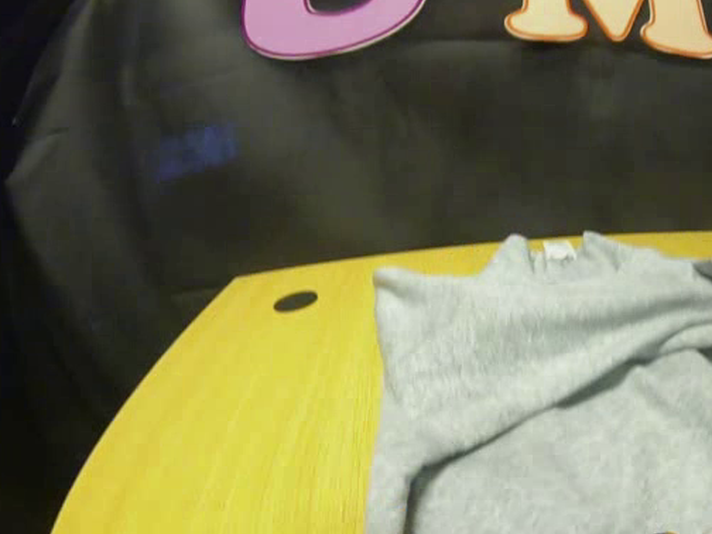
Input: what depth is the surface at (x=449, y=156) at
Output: The surface at (x=449, y=156) appears at a camera distance of 600 millimetres.
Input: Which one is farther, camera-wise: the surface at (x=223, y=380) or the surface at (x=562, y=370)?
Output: Of the surface at (x=223, y=380) and the surface at (x=562, y=370), the camera is farther from the surface at (x=223, y=380).
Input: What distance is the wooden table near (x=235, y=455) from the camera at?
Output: The photo places the wooden table near (x=235, y=455) at a depth of 278 millimetres.
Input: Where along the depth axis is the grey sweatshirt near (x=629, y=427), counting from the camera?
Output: The grey sweatshirt near (x=629, y=427) lies at roughly 193 millimetres from the camera.
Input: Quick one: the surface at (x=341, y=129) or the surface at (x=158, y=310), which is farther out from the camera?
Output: Measured from the camera, the farther of the surface at (x=158, y=310) and the surface at (x=341, y=129) is the surface at (x=158, y=310).
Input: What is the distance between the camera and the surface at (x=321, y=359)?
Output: From the viewpoint of this photo, the surface at (x=321, y=359) is 386 millimetres away.
